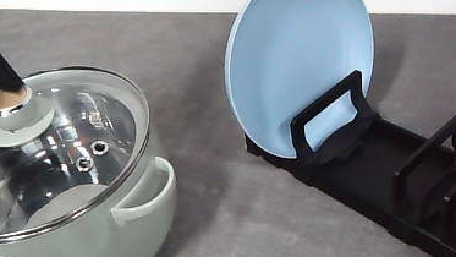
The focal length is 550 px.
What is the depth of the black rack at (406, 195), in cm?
50.6
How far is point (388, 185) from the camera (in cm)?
56.6
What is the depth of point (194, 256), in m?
0.571
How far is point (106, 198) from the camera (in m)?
0.472
